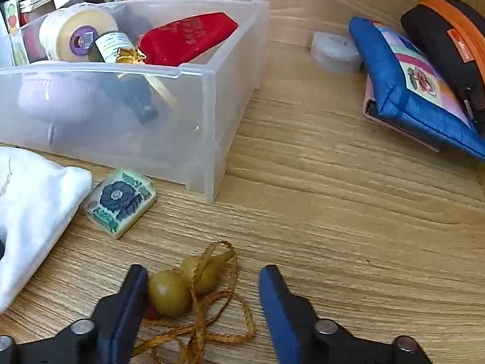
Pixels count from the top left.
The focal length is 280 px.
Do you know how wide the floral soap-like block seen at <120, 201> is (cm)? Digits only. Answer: 4
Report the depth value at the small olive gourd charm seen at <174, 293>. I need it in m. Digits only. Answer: 0.11
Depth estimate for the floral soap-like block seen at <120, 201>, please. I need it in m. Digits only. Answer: 0.14
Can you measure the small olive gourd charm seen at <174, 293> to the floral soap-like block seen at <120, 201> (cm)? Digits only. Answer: 6
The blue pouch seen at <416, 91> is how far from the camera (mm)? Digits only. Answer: 146
